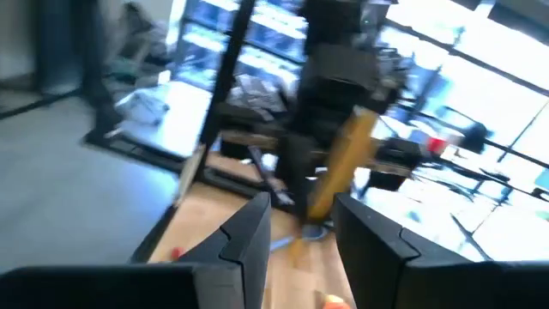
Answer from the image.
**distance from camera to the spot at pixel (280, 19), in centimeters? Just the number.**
327.8

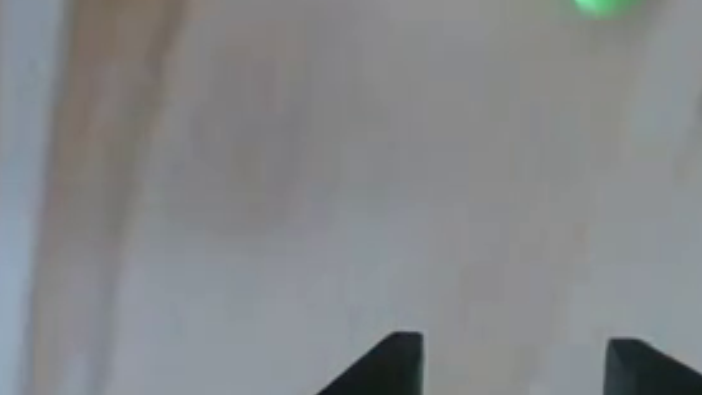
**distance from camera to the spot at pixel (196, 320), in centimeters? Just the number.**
13.1

